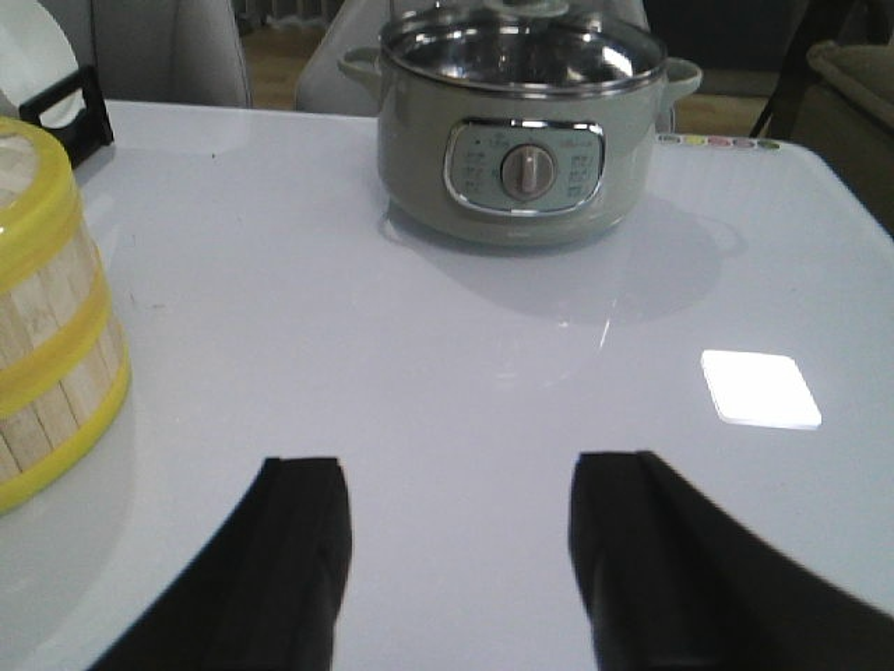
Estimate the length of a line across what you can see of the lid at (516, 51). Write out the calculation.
Physical size ≈ 23.3 cm
Opposite edges: (383, 53), (665, 50)
Size in the image = √((665 - 383)² + (53 - 50)²) = 282 px
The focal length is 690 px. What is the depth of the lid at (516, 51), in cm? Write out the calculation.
Depth = focal length · physical size / size in the image = 690 · 23.3 / 282 = 57.0 cm
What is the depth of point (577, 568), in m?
0.101
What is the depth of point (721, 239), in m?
0.623
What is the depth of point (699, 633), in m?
0.074
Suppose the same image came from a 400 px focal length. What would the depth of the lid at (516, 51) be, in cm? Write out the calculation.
Depth = focal length · physical size / size in the image = 400 · 23.3 / 282 = 33.0 cm
